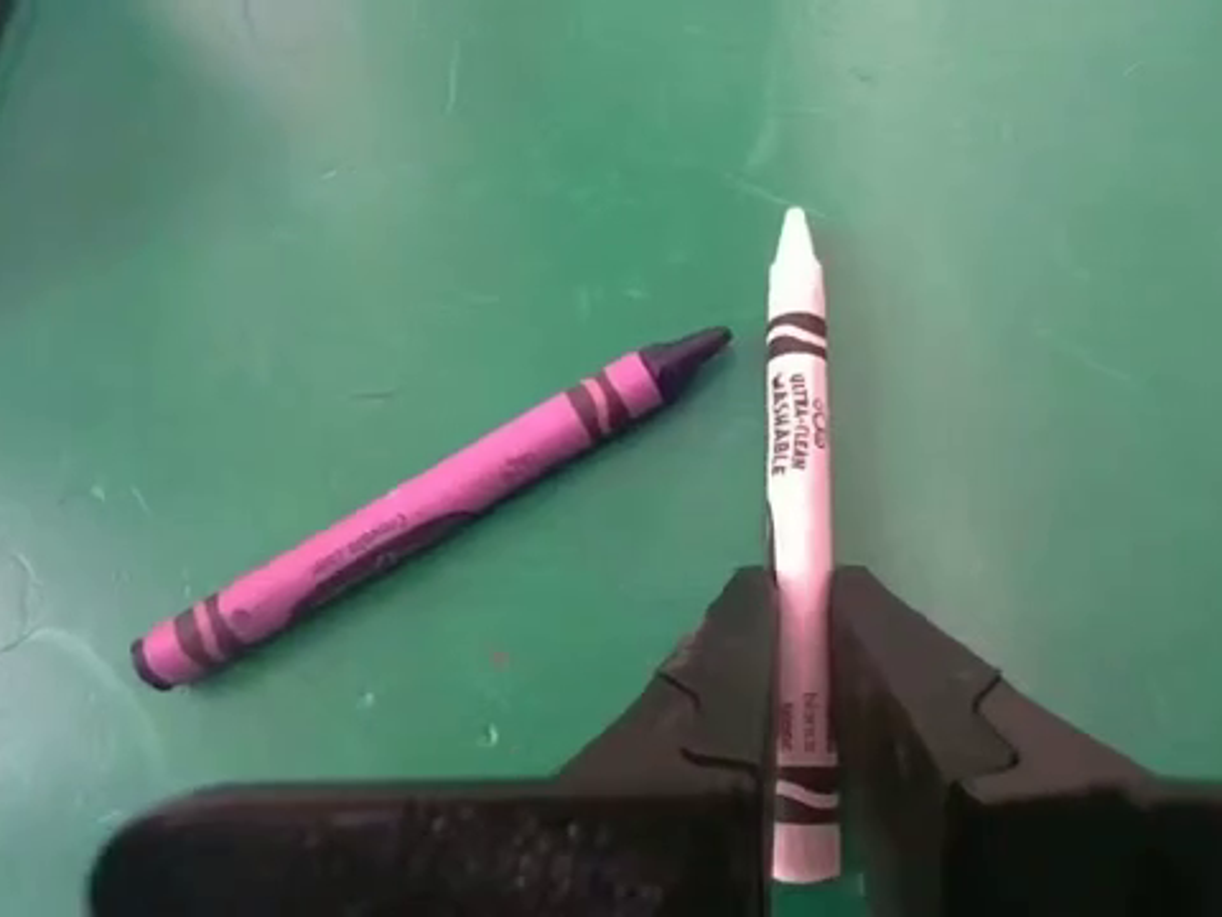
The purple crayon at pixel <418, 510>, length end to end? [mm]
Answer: Approximately 90 mm.
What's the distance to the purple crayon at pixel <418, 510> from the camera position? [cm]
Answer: The purple crayon at pixel <418, 510> sits about 11.0 cm away.
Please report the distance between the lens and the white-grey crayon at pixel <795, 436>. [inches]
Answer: The depth is 4.3 in.
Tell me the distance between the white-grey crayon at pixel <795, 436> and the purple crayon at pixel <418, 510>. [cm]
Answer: Just about 5.1 cm.
